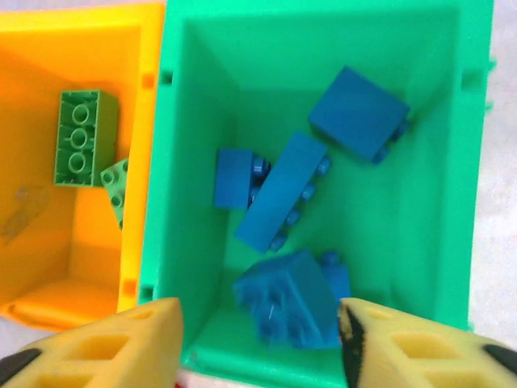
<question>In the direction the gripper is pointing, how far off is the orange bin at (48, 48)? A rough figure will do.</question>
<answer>Around 12 cm.</answer>
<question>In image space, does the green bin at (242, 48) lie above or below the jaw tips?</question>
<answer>Above.</answer>
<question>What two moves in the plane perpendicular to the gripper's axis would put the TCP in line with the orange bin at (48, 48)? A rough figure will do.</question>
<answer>Left by 12 cm, then up by 7 cm.</answer>
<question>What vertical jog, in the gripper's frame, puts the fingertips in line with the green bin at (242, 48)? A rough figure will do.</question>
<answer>Up by 7 cm.</answer>
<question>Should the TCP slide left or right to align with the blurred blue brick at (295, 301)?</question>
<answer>Right.</answer>
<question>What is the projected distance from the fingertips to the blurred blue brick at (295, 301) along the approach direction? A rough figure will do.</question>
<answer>Around 4 cm.</answer>
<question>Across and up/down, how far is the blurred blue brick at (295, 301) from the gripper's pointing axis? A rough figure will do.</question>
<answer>Right by 2 cm, then down by 3 cm.</answer>
